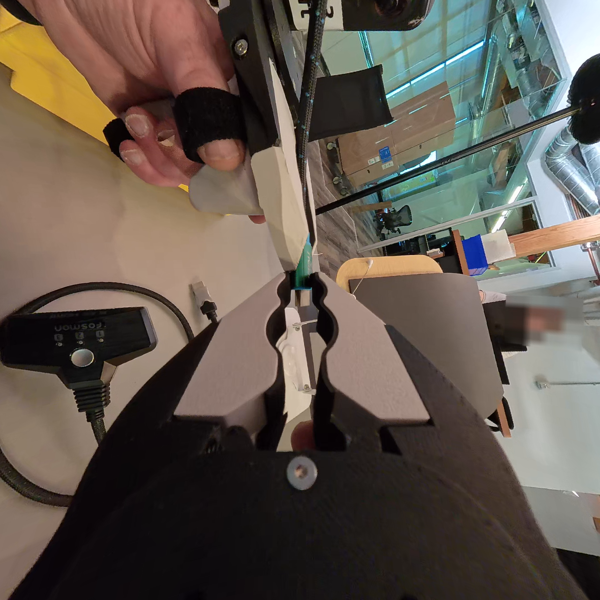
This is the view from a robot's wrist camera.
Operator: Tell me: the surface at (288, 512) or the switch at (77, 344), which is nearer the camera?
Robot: surface at (288, 512)
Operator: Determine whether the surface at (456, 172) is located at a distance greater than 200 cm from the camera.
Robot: yes
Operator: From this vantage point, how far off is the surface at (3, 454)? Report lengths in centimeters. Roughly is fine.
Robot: 18
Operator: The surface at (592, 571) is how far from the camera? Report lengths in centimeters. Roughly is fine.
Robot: 461
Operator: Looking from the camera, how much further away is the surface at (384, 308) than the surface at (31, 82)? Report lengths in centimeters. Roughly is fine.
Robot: 23
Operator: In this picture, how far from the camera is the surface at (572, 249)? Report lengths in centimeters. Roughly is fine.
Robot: 308
